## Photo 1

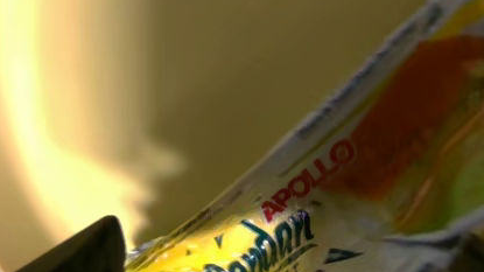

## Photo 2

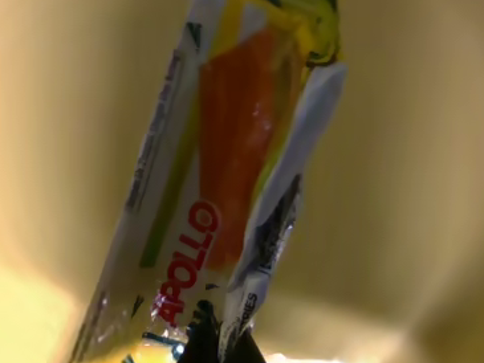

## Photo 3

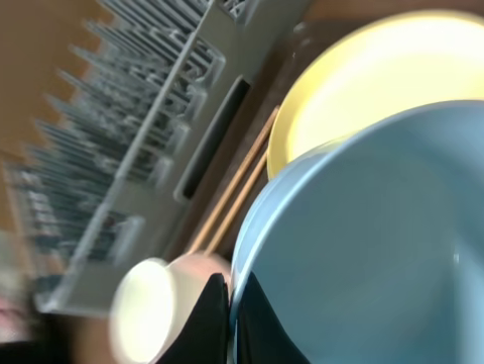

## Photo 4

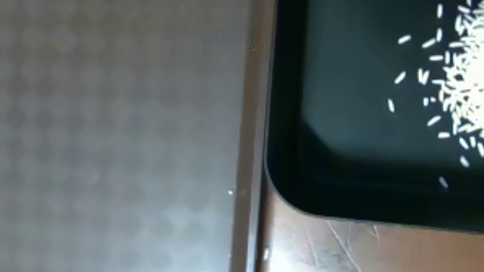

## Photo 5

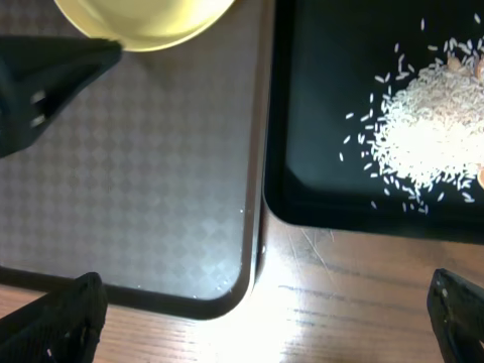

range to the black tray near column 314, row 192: 25.8 cm
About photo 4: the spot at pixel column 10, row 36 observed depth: 29.2 cm
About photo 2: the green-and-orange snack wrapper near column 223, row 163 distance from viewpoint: 9.7 cm
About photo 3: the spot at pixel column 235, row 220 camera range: 33.1 cm
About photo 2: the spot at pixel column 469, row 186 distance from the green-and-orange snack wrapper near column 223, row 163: 5.6 cm
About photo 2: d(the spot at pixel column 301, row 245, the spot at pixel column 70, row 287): 6.2 cm
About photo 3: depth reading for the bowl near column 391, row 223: 13.3 cm
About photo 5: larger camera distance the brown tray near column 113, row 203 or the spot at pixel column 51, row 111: The brown tray near column 113, row 203
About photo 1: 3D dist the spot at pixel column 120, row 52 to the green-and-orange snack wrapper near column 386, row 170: 8.5 cm
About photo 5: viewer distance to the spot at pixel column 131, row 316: 30.8 cm
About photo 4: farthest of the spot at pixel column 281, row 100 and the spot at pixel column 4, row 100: The spot at pixel column 4, row 100
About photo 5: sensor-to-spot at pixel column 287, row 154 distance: 26.0 cm
